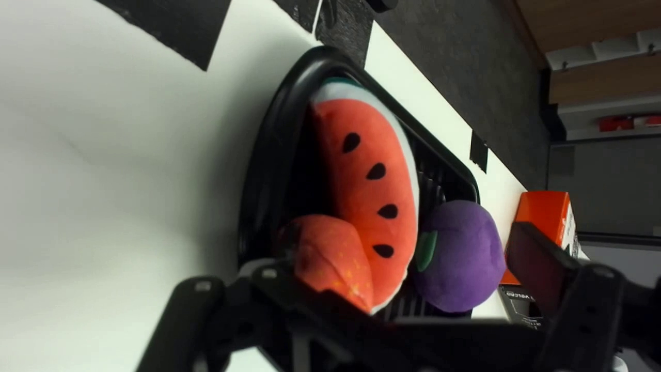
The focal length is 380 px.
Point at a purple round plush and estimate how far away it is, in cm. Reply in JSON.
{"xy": [457, 280], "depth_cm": 26.3}
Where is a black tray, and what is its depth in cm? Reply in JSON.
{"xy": [295, 191], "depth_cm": 20.2}
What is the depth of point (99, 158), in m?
0.138
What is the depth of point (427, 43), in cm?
198.1
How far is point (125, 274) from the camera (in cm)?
14.4
